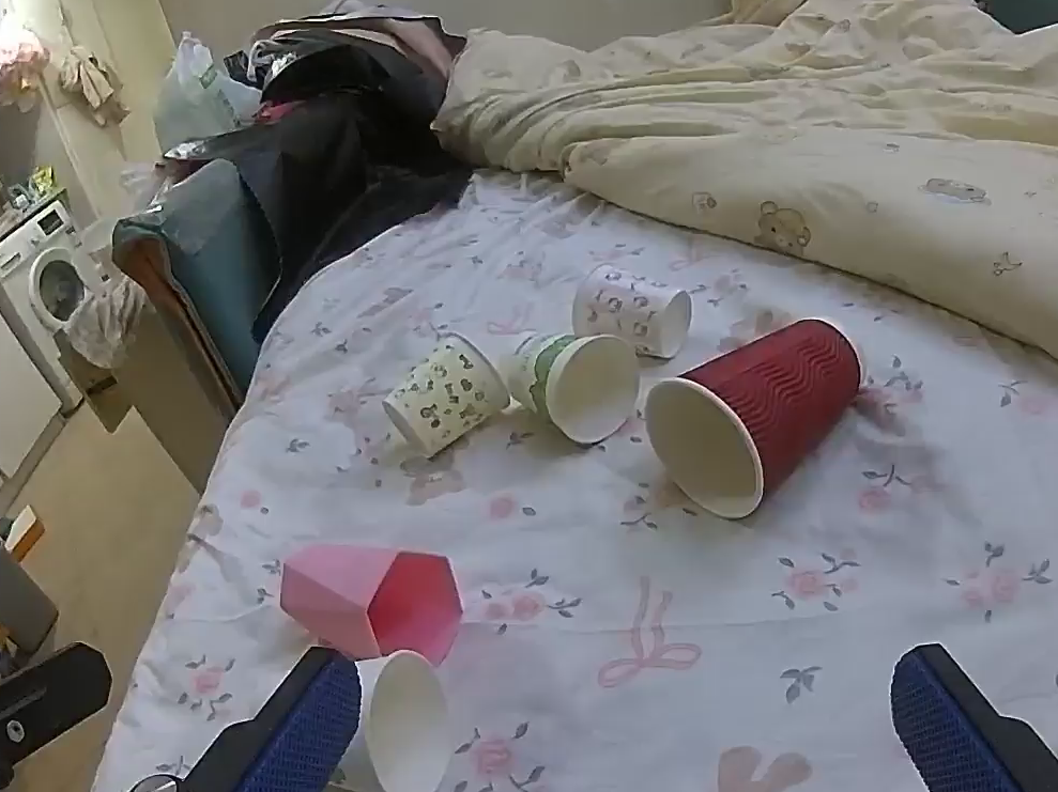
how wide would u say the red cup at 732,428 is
~0.076 meters
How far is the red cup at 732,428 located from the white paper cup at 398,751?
~0.225 meters
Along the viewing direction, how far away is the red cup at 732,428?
~0.332 meters
